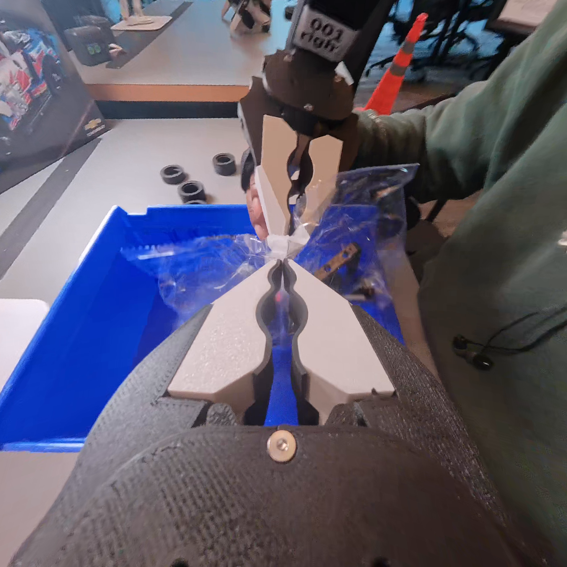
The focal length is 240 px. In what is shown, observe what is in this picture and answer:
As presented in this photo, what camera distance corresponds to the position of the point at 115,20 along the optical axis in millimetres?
2519

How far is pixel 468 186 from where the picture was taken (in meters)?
0.33

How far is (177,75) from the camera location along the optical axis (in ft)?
1.89

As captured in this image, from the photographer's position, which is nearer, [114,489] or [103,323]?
[114,489]

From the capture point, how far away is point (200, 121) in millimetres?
581

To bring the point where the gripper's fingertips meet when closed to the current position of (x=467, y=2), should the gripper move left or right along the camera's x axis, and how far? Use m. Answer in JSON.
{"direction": "right", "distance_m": 2.062}

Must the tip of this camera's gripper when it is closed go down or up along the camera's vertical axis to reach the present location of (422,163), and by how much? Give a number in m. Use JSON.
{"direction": "up", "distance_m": 0.160}

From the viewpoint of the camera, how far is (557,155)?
0.20 meters

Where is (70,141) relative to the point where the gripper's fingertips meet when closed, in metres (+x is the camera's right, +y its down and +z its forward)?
(-0.437, -0.276, 0.335)

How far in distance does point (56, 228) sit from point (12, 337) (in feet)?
0.61

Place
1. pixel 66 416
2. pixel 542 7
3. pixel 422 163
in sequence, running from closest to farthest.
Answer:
1. pixel 66 416
2. pixel 422 163
3. pixel 542 7

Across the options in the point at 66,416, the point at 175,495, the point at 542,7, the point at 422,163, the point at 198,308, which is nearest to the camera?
the point at 175,495

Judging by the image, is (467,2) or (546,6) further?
(467,2)

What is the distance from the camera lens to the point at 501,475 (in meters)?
0.20

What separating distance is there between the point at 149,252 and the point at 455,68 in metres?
4.67

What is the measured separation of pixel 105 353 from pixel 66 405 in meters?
0.05

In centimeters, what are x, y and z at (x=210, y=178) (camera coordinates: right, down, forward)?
(-13.9, -19.9, 45.1)

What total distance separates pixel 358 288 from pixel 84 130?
2.167 feet

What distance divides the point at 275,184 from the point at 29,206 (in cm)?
48.5

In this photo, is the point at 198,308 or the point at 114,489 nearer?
the point at 114,489

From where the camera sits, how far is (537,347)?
0.19 m

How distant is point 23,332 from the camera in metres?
0.27

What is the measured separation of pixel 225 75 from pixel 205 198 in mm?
395

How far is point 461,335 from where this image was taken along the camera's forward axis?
0.25 metres

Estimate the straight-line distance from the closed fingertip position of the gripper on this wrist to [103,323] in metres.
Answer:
0.20

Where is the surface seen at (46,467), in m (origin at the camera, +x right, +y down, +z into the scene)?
(-0.206, 0.160, 0.207)

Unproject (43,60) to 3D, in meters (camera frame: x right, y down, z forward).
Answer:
(-0.419, -0.390, 0.416)
